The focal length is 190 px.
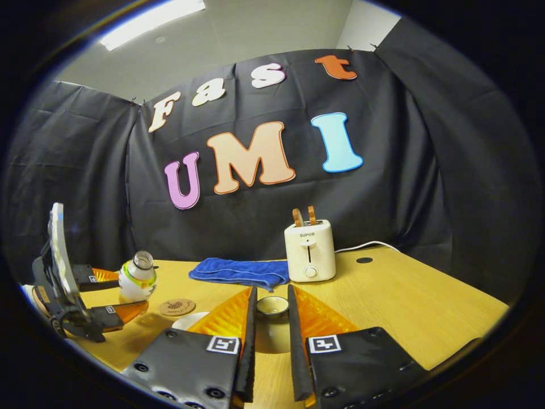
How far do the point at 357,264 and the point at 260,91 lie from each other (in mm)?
1066

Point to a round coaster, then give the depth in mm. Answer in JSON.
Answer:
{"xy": [177, 307], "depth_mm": 310}

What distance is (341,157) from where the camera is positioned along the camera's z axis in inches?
27.11

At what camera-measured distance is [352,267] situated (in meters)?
0.483

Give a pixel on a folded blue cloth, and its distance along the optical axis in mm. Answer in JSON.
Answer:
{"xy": [240, 271], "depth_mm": 505}

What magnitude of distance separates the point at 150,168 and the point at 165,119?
1.473 ft

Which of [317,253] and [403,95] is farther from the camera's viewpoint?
[403,95]

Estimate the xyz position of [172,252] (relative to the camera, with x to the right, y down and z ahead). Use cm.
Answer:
(-57.4, 30.7, 89.5)

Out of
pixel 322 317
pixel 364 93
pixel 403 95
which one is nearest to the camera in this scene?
pixel 322 317

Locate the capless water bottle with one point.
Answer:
(137, 278)

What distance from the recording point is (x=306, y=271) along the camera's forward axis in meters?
0.412

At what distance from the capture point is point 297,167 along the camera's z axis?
75.7 cm

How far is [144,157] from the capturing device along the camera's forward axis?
3.341 feet

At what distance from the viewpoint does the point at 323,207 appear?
0.706 m

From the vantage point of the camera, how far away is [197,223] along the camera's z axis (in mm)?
865

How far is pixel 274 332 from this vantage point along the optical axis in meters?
0.090

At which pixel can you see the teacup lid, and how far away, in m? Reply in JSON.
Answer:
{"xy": [272, 307], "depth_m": 0.119}

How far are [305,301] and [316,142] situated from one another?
2.490 ft

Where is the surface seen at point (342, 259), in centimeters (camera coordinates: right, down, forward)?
(24.8, 21.8, 58.2)

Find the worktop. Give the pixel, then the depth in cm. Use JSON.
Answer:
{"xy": [409, 307], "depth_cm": 20.0}

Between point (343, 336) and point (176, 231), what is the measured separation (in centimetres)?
101.1

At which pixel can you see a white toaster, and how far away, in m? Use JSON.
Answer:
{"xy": [309, 250], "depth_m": 0.424}

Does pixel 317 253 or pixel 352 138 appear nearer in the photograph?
pixel 317 253
